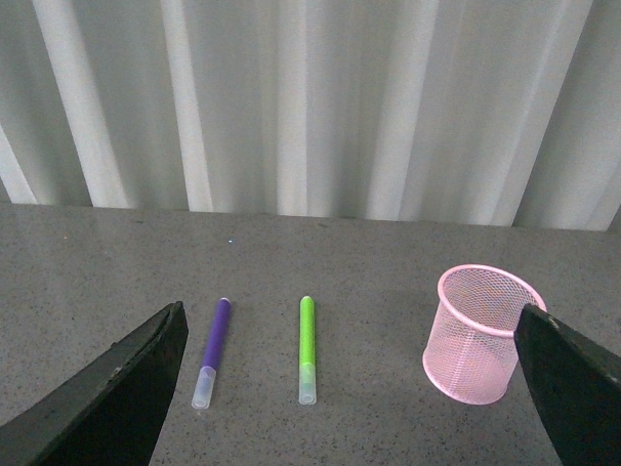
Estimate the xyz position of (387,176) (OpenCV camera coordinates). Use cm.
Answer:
(11.7, -8.5, 62.2)

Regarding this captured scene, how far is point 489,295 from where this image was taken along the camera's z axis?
39.8 centimetres

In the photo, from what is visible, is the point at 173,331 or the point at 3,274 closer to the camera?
the point at 173,331

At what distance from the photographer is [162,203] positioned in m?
0.70

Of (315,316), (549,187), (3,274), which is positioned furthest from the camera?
(549,187)

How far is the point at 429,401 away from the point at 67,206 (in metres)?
0.62

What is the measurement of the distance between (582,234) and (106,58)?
0.77 meters

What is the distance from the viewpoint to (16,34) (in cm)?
55.7

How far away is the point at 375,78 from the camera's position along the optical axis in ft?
1.88

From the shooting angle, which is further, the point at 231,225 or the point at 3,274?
the point at 231,225

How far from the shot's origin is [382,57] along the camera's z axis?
0.55 metres

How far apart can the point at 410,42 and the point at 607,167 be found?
35.5cm

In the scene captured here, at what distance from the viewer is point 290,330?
1.458 ft

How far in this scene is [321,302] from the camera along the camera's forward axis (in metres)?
0.49

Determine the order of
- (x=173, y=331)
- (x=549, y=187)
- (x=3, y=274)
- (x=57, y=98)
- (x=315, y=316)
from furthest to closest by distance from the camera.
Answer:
(x=549, y=187)
(x=57, y=98)
(x=3, y=274)
(x=315, y=316)
(x=173, y=331)

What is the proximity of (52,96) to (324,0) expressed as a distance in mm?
425

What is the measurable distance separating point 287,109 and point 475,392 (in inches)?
16.41

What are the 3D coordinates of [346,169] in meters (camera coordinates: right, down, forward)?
(0.057, -0.100, 0.645)

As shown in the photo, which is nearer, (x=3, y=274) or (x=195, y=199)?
(x=3, y=274)

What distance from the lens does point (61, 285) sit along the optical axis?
0.50 metres

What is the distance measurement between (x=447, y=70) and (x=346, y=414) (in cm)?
45.0

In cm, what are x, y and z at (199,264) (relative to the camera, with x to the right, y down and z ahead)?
(-14.8, 4.2, 54.3)

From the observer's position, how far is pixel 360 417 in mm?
358
